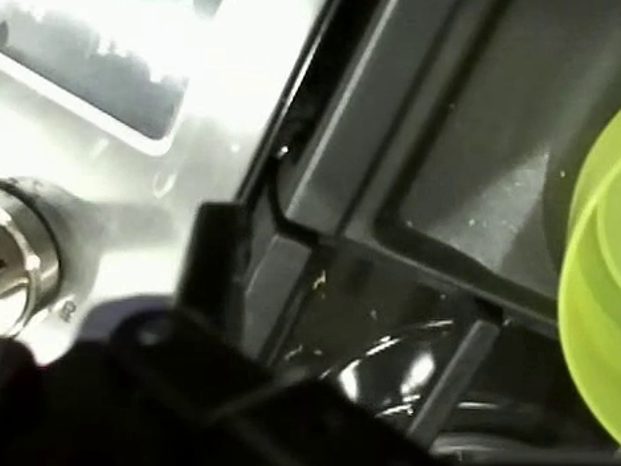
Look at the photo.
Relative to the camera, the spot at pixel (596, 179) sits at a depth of 24 cm.
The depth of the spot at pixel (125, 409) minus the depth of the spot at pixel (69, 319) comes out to -21 cm.
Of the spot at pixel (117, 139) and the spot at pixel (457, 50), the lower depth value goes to the spot at pixel (457, 50).
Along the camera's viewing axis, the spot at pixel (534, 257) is 28 cm out.
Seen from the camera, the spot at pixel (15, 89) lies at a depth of 30 cm.
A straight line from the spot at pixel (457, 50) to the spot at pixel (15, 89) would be 14 cm long.
